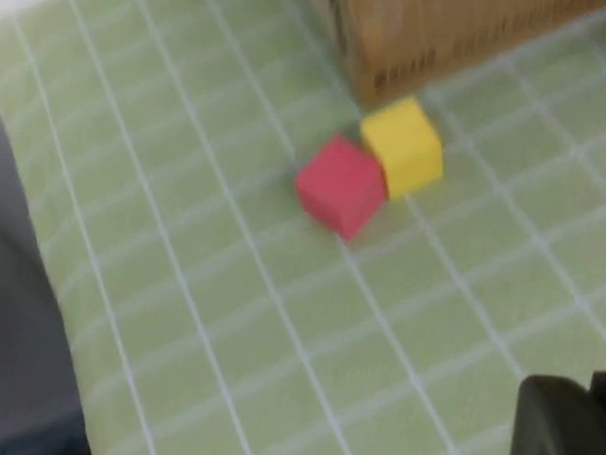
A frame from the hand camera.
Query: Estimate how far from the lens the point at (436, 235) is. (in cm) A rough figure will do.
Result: It's roughly 48 cm from the lens.
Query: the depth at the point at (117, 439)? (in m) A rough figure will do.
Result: 0.46 m.
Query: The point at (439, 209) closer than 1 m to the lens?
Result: yes
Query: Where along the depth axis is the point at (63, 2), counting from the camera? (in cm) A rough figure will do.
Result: Maybe 65 cm.
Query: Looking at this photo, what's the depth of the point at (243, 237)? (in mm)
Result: It's 509 mm away.
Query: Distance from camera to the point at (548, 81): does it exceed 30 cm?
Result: yes
